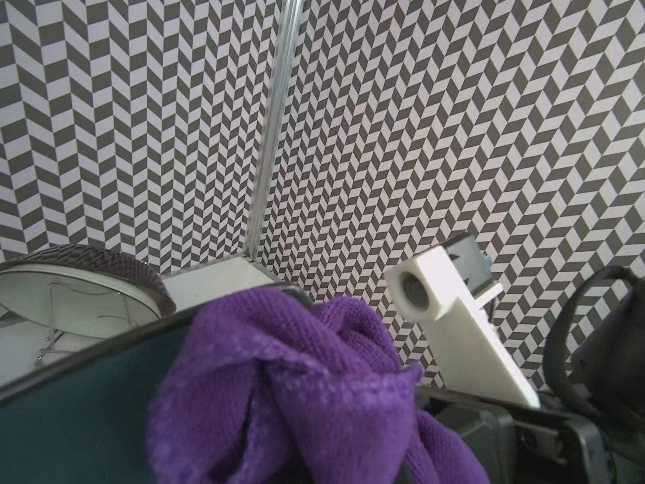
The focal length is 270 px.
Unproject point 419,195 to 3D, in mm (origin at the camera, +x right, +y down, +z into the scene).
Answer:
(205, -91, 571)

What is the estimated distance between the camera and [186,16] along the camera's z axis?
455mm

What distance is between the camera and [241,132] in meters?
0.65

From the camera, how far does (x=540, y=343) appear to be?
1.662ft

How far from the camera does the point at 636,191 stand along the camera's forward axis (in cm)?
40.4

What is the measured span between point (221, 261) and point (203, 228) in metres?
0.11

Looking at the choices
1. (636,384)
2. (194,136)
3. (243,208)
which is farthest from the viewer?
(243,208)

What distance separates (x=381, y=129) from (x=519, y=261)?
1.194 feet

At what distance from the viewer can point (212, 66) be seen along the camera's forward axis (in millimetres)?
527

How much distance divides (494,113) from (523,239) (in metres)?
0.22

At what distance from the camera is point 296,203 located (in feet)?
2.46

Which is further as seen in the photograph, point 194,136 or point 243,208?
point 243,208

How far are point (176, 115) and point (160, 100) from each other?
0.04m

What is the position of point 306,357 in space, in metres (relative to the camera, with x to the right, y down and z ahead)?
(-0.004, 0.025, 0.063)

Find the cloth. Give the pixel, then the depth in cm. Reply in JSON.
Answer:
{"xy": [302, 377], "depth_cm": 6.1}

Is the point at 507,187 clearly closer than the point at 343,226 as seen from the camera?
Yes

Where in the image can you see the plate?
(51, 411)

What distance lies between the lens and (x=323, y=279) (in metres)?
0.75

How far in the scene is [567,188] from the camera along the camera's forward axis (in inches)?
17.61
